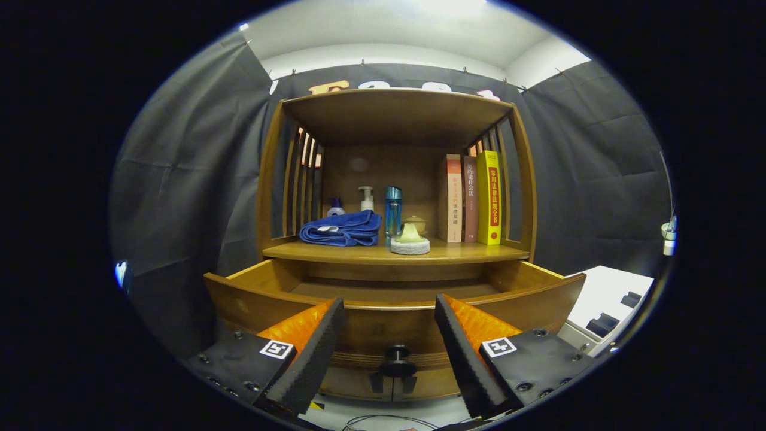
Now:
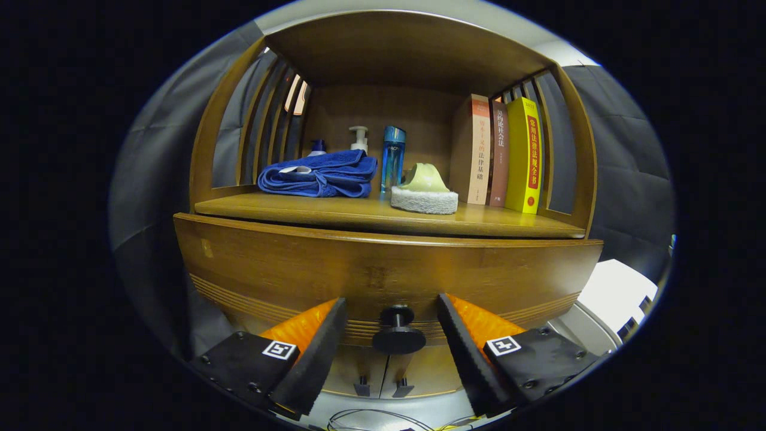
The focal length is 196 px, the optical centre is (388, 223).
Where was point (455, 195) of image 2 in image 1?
[426, 242]
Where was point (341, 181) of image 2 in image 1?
[359, 236]
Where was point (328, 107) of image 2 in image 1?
[339, 166]
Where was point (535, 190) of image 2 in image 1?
[496, 227]
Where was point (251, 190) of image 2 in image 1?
[294, 239]
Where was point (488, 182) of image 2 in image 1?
[462, 225]
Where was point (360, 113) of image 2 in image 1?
[364, 171]
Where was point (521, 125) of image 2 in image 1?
[484, 176]
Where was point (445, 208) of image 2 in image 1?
[420, 251]
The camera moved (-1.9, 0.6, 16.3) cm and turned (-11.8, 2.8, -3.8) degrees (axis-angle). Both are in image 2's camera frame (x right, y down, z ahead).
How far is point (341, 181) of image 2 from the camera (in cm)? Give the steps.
Same point in image 1: (359, 236)
Lens distortion: too large to triangulate
Depth by eye ≈ 26.4 cm
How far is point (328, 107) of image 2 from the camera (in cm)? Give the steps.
Same point in image 1: (339, 166)
Lens distortion: too large to triangulate
Depth by eye ≈ 44.6 cm
